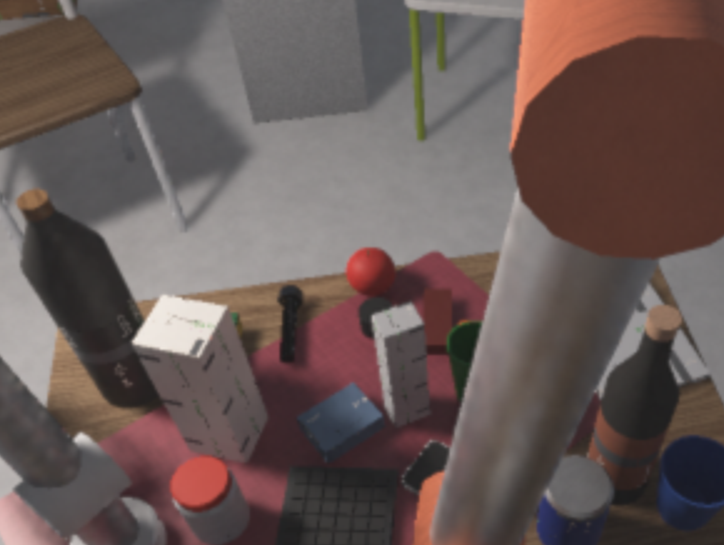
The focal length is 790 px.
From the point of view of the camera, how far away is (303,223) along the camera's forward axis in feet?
7.661

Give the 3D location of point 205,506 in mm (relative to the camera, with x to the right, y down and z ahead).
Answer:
(-162, 246, 841)

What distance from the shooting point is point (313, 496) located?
0.917 metres

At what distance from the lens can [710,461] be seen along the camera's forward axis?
84.6 centimetres

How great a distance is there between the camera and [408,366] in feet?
2.979

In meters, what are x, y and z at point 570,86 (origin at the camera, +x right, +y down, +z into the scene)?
(0.073, -0.065, 0.279)

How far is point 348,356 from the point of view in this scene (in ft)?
3.527

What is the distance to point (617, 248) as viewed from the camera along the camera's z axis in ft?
1.077

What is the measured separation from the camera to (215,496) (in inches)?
33.23

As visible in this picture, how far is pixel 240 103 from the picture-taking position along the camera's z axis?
2754 mm

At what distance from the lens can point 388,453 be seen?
964mm
